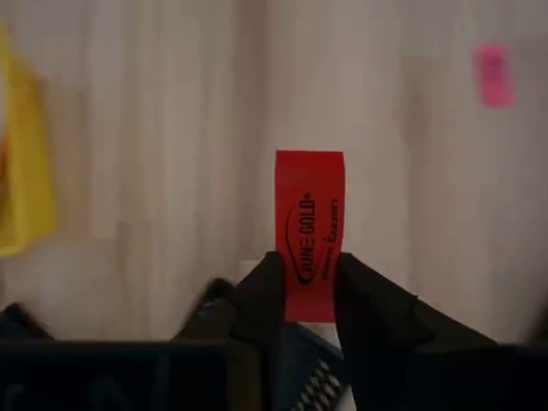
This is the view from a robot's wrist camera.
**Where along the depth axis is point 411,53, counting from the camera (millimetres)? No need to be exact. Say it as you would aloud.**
three hundred one millimetres

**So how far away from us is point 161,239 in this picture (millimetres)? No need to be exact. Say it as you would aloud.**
two hundred ninety millimetres

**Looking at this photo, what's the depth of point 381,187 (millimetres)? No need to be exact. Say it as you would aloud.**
two hundred ninety-five millimetres

